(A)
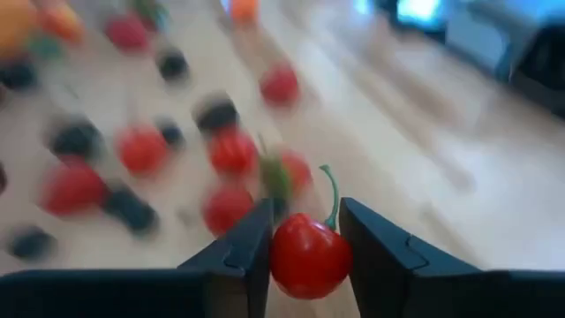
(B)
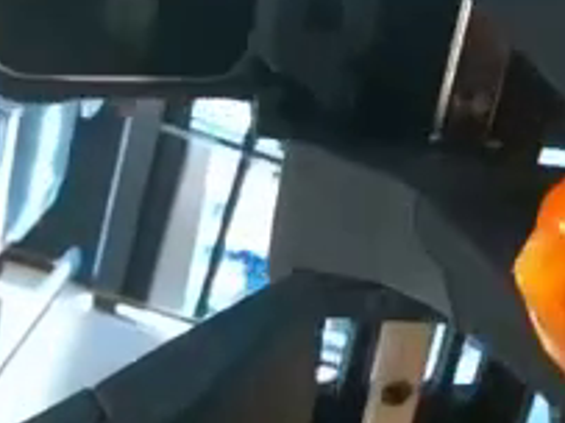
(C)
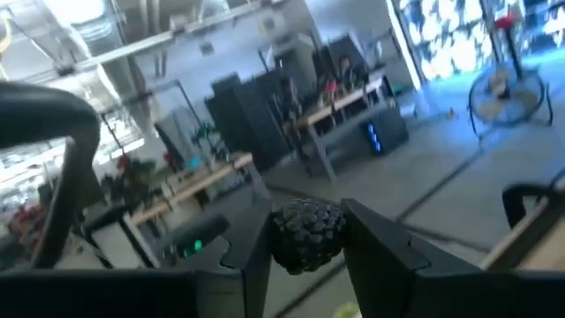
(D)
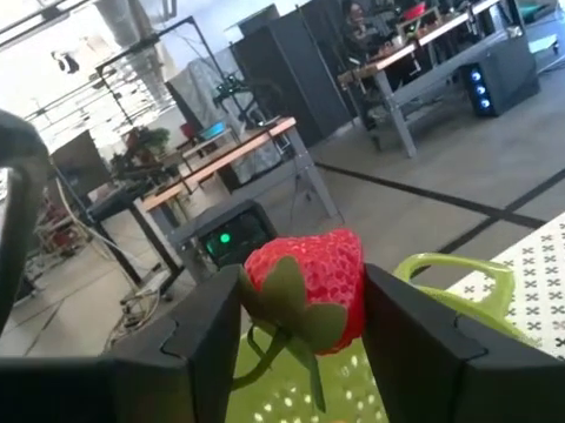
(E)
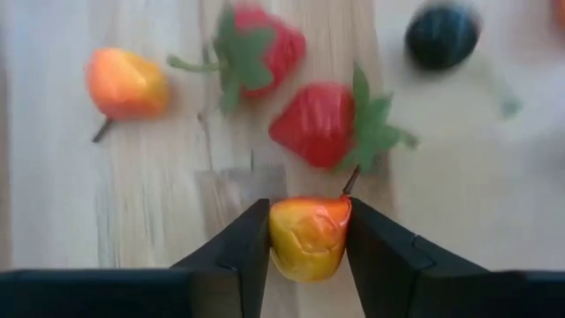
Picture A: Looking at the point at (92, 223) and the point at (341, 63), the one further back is the point at (341, 63).
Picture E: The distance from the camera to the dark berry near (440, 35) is 96 mm.
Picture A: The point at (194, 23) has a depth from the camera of 292 mm.
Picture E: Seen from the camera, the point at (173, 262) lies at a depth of 121 mm.
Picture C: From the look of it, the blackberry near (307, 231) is 86 mm from the camera.
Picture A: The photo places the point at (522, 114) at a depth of 200 mm.
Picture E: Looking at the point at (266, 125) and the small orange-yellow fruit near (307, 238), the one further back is the point at (266, 125).
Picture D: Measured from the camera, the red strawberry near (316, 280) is 91 mm away.
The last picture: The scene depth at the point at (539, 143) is 109 mm.
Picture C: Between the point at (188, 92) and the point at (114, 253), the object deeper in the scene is the point at (188, 92).
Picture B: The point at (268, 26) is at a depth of 145 mm.
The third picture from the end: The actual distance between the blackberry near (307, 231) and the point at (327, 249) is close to 8 mm.
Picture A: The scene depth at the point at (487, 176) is 161 mm.
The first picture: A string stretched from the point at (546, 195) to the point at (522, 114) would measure 76 mm.
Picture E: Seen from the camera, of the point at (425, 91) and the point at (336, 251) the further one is the point at (425, 91).
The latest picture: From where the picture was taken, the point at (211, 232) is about 120 mm away.
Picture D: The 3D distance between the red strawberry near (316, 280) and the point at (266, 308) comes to 14 mm.
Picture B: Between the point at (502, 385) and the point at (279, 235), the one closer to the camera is the point at (279, 235).
